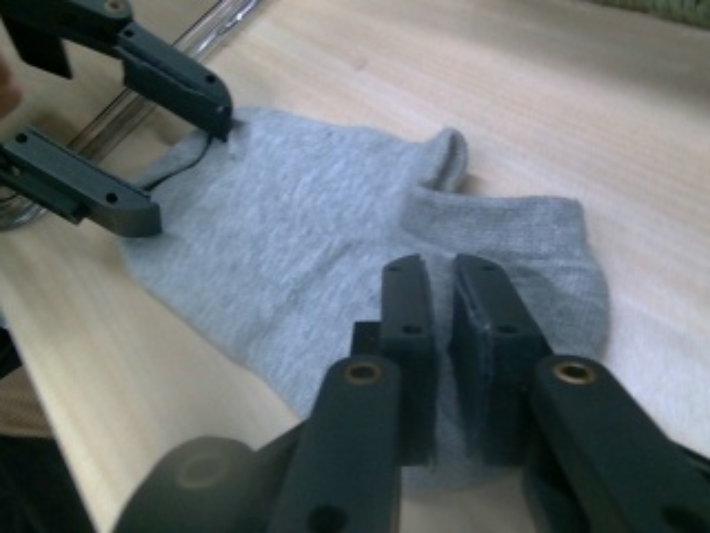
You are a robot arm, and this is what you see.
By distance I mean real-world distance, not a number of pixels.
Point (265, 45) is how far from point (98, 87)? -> 0.088 m
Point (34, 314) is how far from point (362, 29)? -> 0.156 m
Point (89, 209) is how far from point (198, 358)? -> 0.052 m
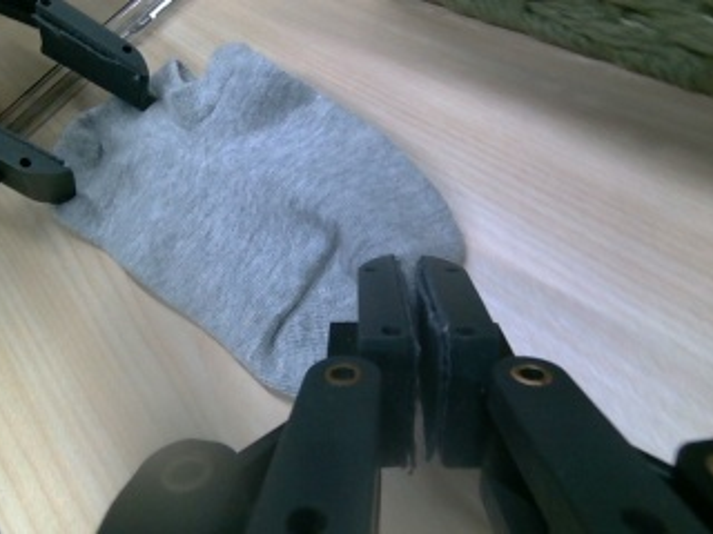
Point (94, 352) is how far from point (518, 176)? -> 0.130 m
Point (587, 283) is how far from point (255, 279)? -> 0.078 m
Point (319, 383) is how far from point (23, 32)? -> 0.269 m
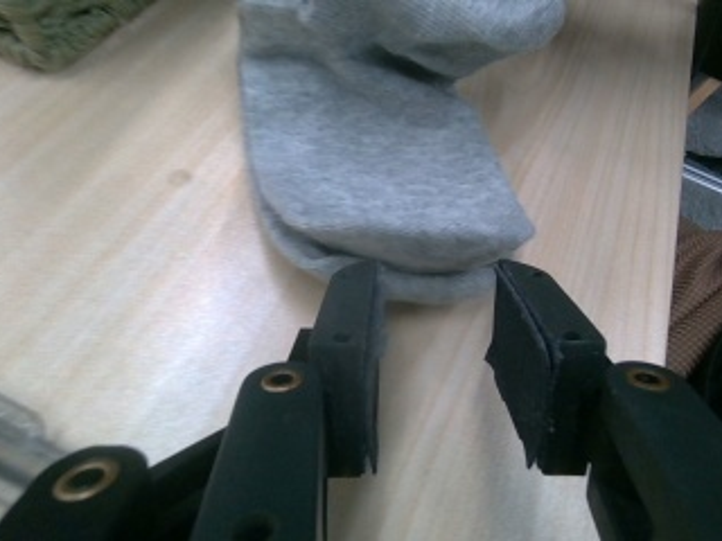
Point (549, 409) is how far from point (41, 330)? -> 0.112 m
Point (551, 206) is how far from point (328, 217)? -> 0.093 m
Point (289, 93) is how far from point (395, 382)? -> 0.086 m
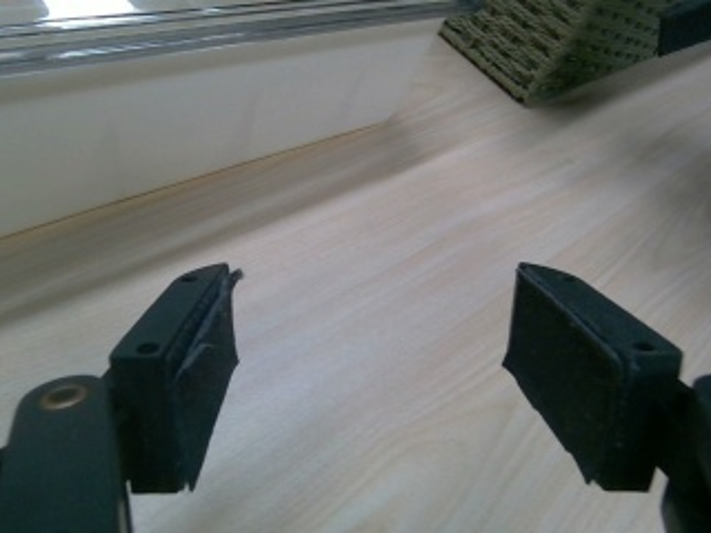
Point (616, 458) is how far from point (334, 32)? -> 0.167 m
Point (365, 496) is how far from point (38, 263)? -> 0.143 m
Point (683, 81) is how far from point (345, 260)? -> 0.404 m
